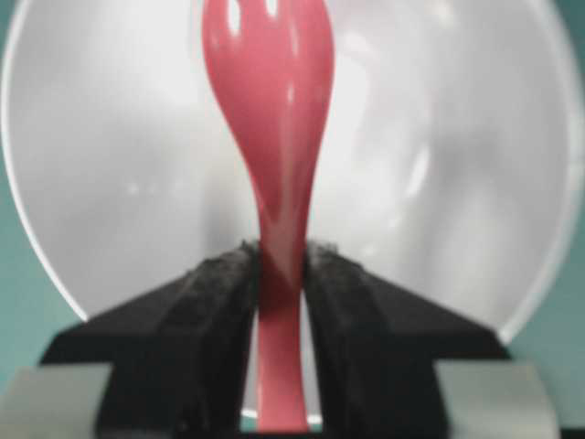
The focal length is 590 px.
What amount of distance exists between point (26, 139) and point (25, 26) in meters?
0.03

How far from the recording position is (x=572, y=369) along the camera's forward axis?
239 mm

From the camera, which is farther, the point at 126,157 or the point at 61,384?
the point at 126,157

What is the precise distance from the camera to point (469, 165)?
0.18m

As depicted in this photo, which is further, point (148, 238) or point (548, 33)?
point (148, 238)

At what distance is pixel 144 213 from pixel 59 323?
102 millimetres

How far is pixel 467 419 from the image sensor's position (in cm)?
6.9

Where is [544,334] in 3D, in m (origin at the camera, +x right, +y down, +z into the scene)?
(0.101, 0.042, 0.234)

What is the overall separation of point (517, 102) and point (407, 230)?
64 mm

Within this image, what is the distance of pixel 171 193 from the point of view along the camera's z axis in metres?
0.22

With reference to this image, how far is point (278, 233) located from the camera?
159mm

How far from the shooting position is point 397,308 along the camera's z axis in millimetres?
96

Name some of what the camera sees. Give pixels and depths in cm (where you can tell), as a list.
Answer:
- bowl (440,164): 18.9 cm
- spoon (271,137)

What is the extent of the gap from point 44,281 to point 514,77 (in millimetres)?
220

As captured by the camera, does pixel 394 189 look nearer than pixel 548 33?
No

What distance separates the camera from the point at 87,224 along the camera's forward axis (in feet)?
0.66

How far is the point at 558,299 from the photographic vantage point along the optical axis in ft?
0.74

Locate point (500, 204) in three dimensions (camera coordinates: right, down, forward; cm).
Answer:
(6.0, -0.7, 16.8)
